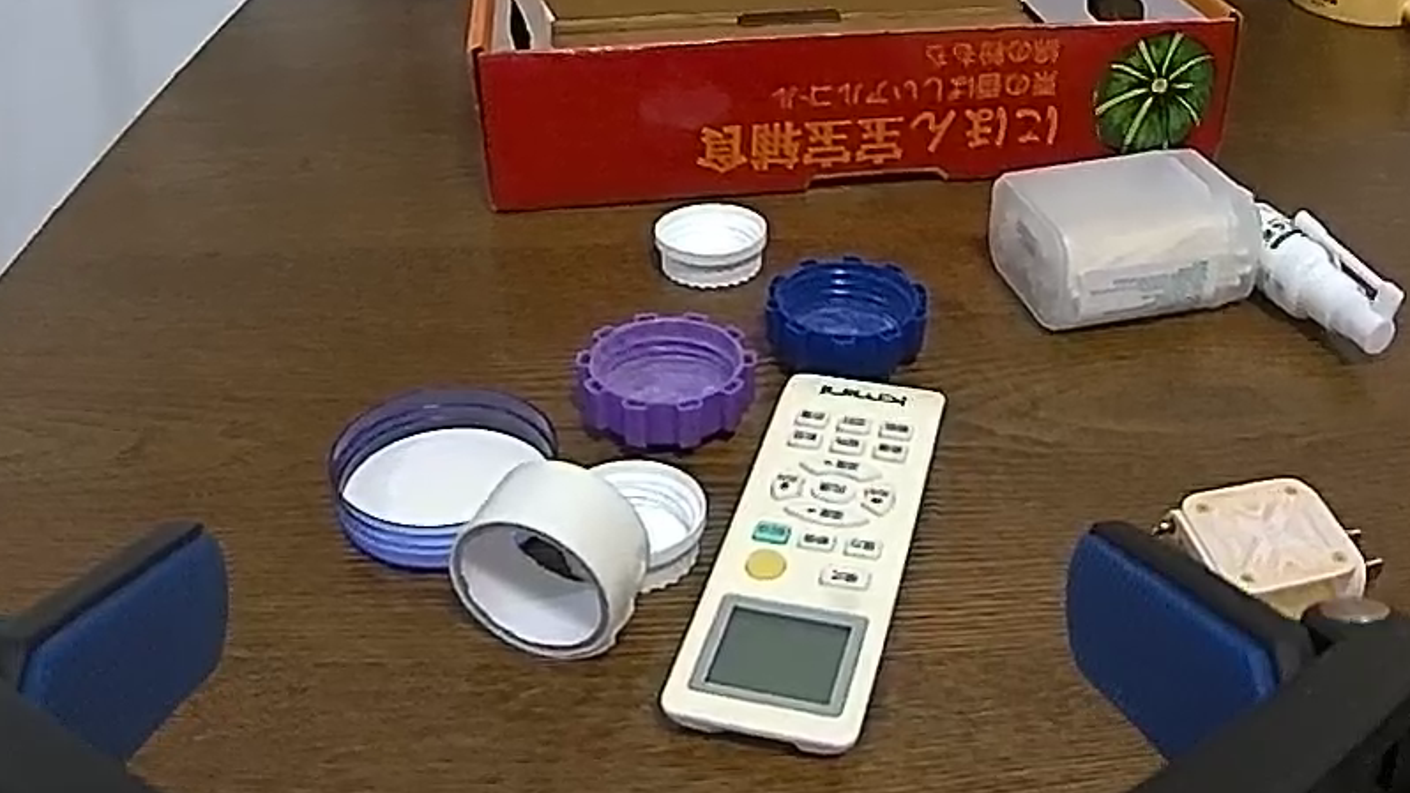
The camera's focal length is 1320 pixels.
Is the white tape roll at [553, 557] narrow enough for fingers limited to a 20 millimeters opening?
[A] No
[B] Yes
A
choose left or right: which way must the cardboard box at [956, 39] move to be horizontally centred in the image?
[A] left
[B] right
A
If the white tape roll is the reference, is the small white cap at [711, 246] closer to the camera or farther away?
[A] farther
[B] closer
A
